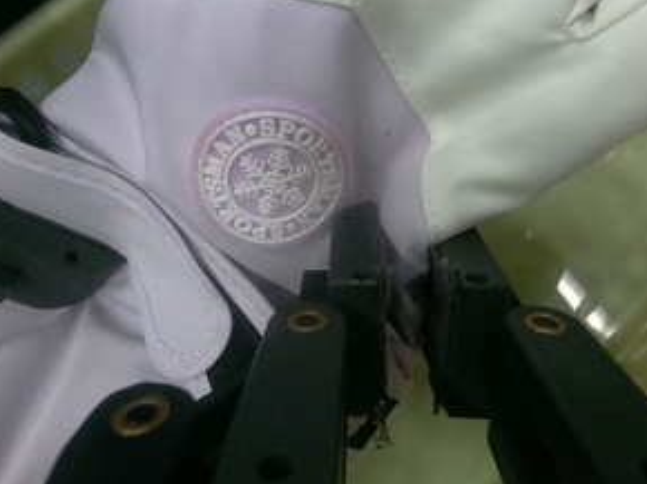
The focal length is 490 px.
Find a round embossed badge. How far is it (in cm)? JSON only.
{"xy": [268, 175], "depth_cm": 8.6}
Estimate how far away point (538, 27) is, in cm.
7.4
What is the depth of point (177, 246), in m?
0.093
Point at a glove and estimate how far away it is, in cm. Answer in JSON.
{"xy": [300, 85], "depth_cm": 8.0}
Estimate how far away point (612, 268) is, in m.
0.178
